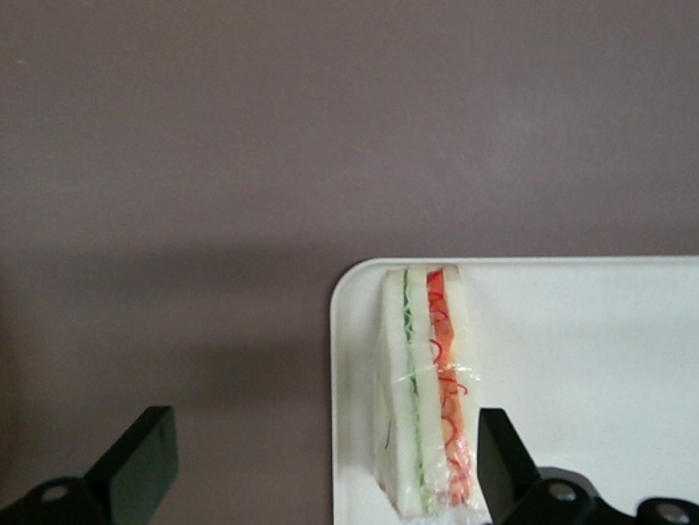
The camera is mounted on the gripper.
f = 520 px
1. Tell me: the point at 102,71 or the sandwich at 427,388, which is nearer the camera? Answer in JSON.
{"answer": "sandwich at 427,388"}
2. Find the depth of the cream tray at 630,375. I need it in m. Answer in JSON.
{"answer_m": 0.350}
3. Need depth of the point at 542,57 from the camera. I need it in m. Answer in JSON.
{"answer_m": 0.327}
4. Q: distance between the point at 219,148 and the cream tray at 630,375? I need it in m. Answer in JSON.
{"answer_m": 0.318}
